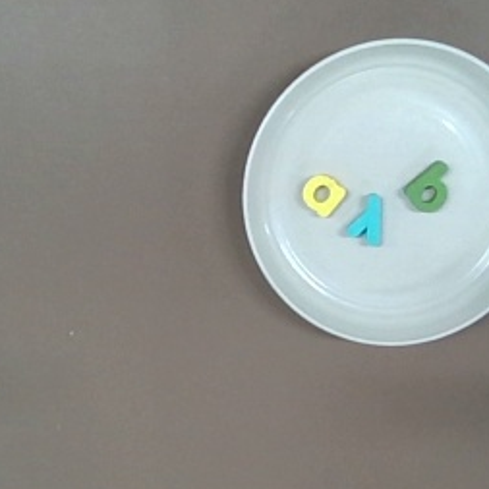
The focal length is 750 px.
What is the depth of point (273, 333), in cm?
53.1
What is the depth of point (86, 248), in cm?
51.9
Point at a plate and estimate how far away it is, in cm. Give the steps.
Position in the image: (391, 252)
Opposite edges: (397, 39), (397, 345)
Span in the image = 345 - 39 = 306 px
Physical span ≈ 19.9 cm
Depth = focal length * physical span / span in the image = 750 * 19.9 / 306 = 48.8 cm
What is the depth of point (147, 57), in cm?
48.6
